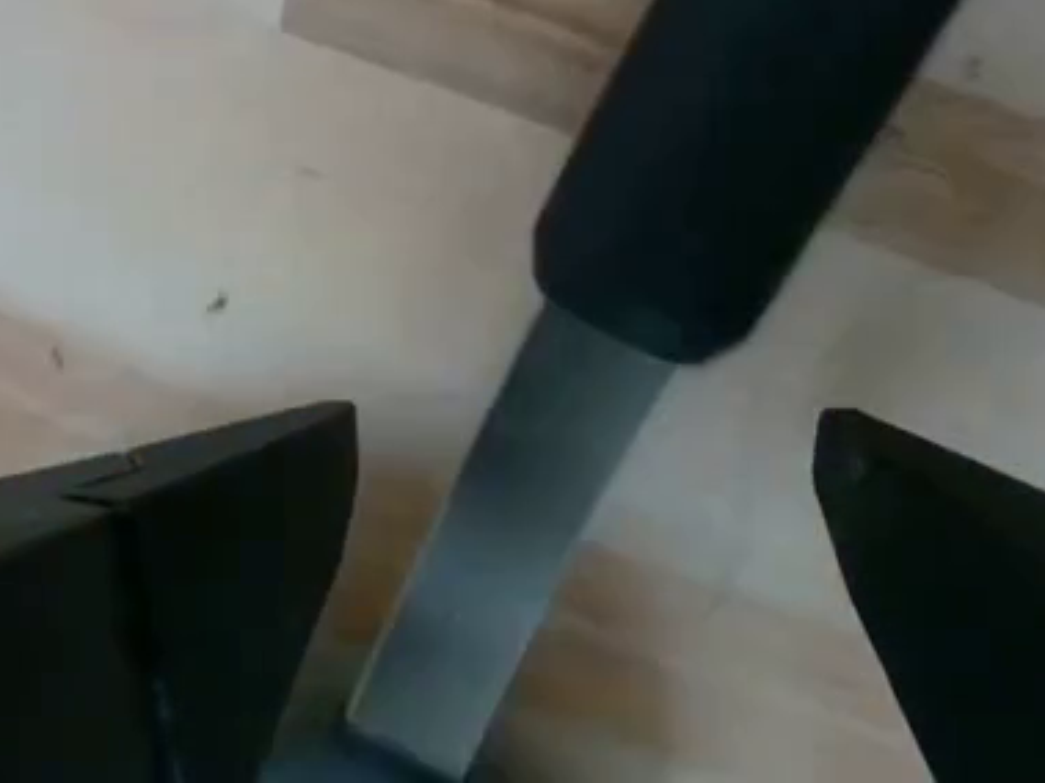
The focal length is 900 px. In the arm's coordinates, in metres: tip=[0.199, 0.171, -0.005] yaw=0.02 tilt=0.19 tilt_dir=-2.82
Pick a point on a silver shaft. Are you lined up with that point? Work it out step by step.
Silver shaft: pixel (574, 401)
Where the gripper would land: (594, 430)
Error right in the image ~ -0.003 m
Error up in the image ~ 0.004 m
Image right, in the arm's axes = (cos(yaw), sin(yaw)) = (cos(0.02), sin(0.02)) = (1.000, 0.020)
Image up, in the arm's axes = (-sin(yaw), cos(yaw)) = (-0.020, 1.000)
Move = error right * image right + error up * image up = -0.003 * (1.000, 0.020) + 0.004 * (-0.020, 1.000) = (-0.003, 0.004) m
New position = tip + move = (0.199, 0.171) + (-0.003, 0.004) = (0.196, 0.175) m
Distance to move = sqrt((-0.003)**2 + 0.004**2) = 0.005 m
Lined up (within 0.02 m)? 0.005 < 0.02, so yes
